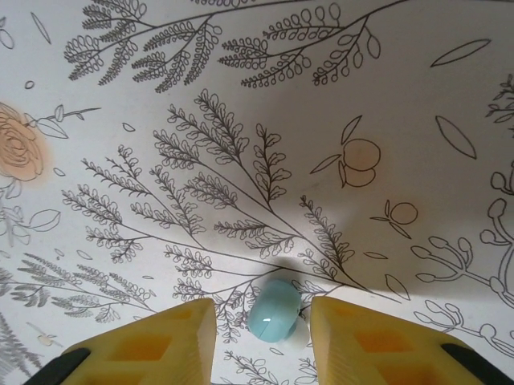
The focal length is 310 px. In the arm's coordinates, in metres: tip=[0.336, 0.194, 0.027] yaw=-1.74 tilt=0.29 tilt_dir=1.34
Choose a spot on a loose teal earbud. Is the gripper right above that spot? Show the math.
Loose teal earbud: pixel (275, 307)
Spot straight below the gripper: (269, 294)
Error right in the image ≈ 0.001 m
Error up in the image ≈ -0.003 m
Image right, in the arm's axes = (cos(yaw), sin(yaw)) = (cos(-1.74), sin(-1.74)) = (-0.168, -0.986)
Image up, in the arm's axes = (-sin(yaw), cos(yaw)) = (0.986, -0.168)
Move = error right × image right + error up × image up = 0.001 × (-0.168, -0.986) + (-0.003) × (0.986, -0.168) = (-0.003, 0.000) m
Goal = tip + move = (0.336, 0.194) + (-0.003, 0.000) = (0.333, 0.194) m
Length of the move = √((-0.003)² + 0.000²) = 0.003 m
Lined up (within 0.02 m)? 0.003 < 0.02, so yes
